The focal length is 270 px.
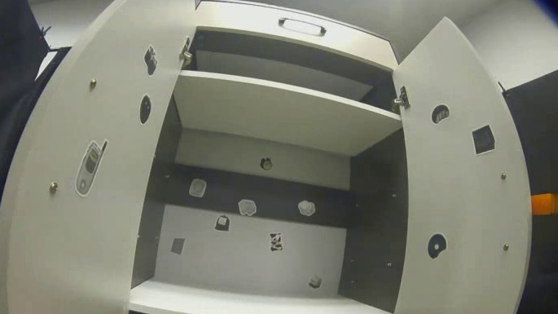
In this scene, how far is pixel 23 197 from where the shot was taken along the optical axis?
0.307 ft

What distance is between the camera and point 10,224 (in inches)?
3.12

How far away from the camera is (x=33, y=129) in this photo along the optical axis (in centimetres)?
10.6

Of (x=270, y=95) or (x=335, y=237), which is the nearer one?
(x=270, y=95)

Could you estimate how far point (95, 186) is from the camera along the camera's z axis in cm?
19.1

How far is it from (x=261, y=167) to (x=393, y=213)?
0.364m

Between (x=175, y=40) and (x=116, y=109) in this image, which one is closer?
(x=116, y=109)

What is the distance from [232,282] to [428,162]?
548 millimetres

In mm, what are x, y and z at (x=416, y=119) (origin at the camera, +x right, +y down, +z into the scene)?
(288, -99, 487)

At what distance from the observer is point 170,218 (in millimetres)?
592

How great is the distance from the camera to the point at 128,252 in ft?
0.902

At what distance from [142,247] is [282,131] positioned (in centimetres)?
45.3

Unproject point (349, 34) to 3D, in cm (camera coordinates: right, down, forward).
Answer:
(19.8, -37.2, 60.8)

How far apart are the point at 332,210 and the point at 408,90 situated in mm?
416

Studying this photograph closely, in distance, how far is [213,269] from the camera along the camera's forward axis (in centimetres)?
57.6

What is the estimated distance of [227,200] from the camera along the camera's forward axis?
2.126 feet

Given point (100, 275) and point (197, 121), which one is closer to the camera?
point (100, 275)

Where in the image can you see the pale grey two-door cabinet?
(275, 172)
